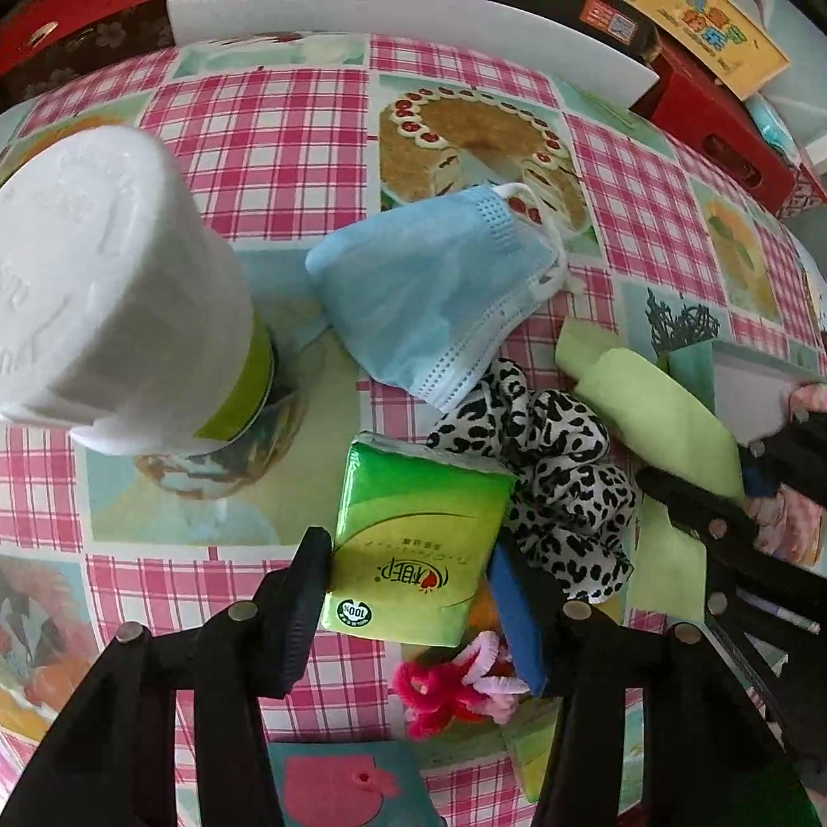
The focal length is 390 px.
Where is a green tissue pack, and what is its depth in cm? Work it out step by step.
Location: (416, 541)
Edge pixels: (336, 528), (487, 564)
Size in the image = sqrt((487 - 336)^2 + (564 - 528)^2) = 155 px
Real size ≈ 4.4 cm
Distance = focal length * real size / size in the image = 390 * 4.4 / 155 = 11.1 cm
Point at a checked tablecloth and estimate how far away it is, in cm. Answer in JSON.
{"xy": [280, 140], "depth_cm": 13.5}
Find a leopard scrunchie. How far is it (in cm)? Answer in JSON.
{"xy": [541, 471], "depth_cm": 12.8}
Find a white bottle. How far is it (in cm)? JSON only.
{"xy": [95, 287], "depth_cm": 3.4}
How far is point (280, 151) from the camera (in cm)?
13.5
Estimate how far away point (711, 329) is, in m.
0.185
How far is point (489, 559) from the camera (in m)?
0.111
